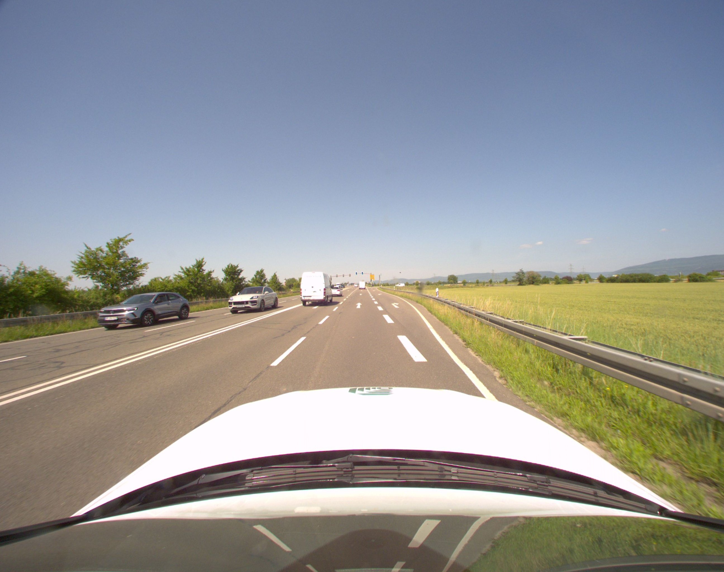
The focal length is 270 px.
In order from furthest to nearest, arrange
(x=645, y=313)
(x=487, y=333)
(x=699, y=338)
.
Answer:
(x=645, y=313)
(x=699, y=338)
(x=487, y=333)

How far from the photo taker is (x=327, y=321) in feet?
38.1

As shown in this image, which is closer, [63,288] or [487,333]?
[487,333]

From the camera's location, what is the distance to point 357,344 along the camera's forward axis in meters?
6.98

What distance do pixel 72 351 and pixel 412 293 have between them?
992 inches

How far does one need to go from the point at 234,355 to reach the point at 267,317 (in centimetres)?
781

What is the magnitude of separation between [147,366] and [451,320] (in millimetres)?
8458

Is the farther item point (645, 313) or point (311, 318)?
point (645, 313)

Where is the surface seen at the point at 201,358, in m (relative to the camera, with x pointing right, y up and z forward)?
(-3.61, -1.60, 5.90)

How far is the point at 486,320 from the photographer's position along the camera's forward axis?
7313 millimetres

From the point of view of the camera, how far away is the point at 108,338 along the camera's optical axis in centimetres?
904

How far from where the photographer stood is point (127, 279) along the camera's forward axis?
70.5ft

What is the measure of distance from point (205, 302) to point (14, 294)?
414 inches

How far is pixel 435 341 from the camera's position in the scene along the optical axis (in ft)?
23.8

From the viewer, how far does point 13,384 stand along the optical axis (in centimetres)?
450

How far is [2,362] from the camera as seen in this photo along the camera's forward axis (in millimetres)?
6272

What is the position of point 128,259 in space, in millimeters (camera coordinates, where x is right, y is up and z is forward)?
(-19628, 1979, 22280)

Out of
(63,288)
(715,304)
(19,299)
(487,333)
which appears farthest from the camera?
(715,304)

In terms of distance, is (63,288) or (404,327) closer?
(404,327)

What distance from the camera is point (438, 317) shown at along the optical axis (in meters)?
11.1

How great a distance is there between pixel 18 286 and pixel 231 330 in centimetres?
1269

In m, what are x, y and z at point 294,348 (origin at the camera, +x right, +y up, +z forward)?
(-1.76, -1.55, 6.60)

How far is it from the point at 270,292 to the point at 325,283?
4.09 metres
